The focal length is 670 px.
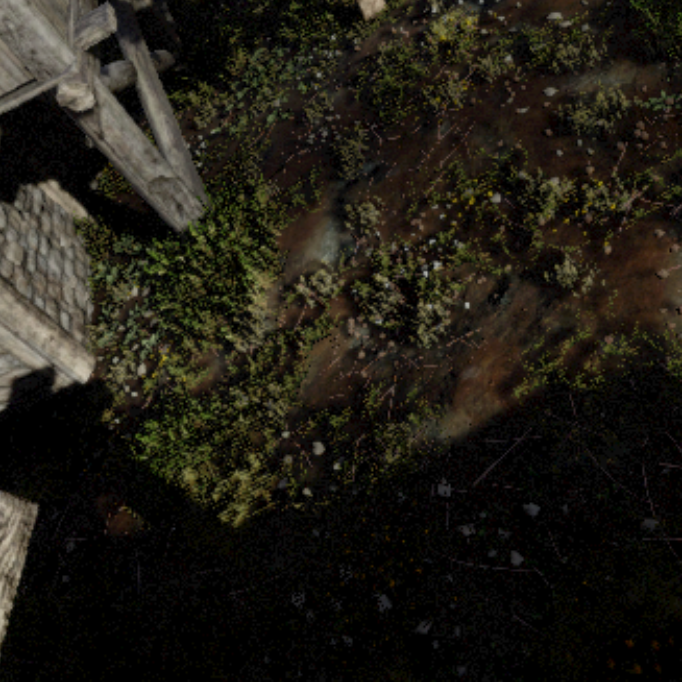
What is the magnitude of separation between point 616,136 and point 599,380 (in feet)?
7.47

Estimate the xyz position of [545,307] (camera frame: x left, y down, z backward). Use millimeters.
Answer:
(-1545, -293, -5126)

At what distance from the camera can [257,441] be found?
5981 mm

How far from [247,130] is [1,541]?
7.98 m

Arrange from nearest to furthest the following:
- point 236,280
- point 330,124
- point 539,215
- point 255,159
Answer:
point 539,215 → point 236,280 → point 330,124 → point 255,159

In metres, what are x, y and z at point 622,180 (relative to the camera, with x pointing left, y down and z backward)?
(-2.30, -1.34, -5.35)

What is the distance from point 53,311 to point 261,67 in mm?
4824

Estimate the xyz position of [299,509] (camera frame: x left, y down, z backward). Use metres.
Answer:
(0.33, 1.23, -5.46)

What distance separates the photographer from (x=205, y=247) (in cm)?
701

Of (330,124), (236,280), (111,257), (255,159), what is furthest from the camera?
(111,257)

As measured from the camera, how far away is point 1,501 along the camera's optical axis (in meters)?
1.63

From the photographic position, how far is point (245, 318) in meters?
6.83

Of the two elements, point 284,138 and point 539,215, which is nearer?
point 539,215

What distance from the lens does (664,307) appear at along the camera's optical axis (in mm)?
4630

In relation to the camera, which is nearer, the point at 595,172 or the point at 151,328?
the point at 595,172

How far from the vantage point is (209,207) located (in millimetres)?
7538

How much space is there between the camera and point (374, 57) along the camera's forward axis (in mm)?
7756

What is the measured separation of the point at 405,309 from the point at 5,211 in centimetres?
514

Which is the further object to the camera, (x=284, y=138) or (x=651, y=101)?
(x=284, y=138)

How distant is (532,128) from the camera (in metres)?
5.95

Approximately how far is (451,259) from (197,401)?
271cm

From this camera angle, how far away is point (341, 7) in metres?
9.10

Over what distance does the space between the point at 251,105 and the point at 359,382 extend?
5.35m
